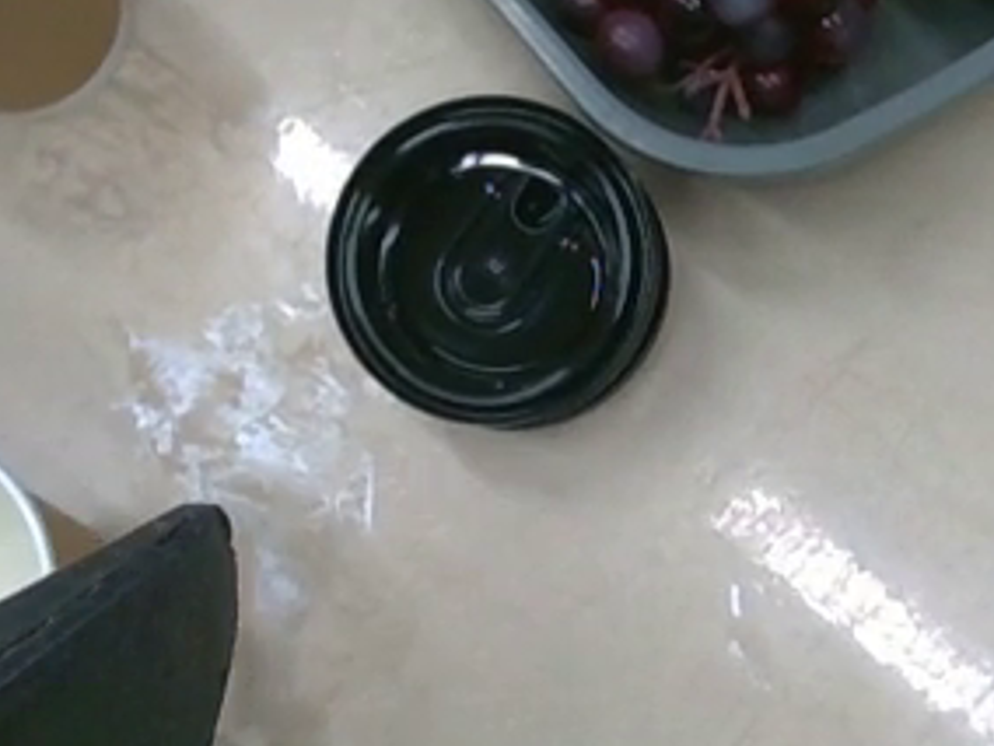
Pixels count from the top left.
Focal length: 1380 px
Operator: To pick up the lid at pixel (491, 243), how wide is it across? No need to be exact. Say it as you would aloud.
Robot: ninety-three millimetres
